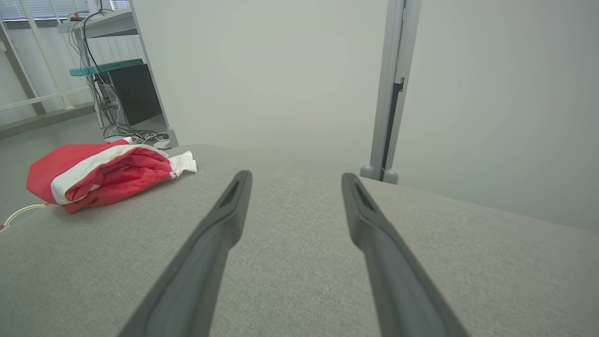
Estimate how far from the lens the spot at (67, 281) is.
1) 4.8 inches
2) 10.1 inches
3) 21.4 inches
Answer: 2)
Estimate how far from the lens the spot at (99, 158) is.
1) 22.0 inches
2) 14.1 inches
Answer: 2)
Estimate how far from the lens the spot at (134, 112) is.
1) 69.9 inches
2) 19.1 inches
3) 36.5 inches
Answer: 1)
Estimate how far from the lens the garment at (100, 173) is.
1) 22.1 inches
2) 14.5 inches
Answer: 2)
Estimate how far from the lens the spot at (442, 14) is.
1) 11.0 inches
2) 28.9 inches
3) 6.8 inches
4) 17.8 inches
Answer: 4)
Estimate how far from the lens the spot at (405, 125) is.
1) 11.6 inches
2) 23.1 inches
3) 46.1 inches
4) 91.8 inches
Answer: 2)
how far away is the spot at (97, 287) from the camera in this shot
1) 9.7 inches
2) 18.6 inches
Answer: 1)
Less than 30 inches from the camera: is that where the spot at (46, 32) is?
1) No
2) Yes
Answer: 1)
